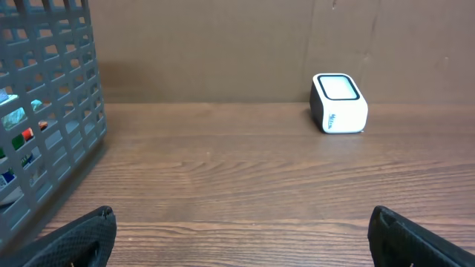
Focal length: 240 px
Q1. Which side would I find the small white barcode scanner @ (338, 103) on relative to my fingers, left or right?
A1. right

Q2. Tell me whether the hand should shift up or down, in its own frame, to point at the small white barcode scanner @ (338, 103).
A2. down

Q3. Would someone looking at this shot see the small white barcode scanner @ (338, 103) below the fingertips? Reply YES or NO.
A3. NO

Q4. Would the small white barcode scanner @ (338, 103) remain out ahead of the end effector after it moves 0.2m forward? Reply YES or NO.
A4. YES

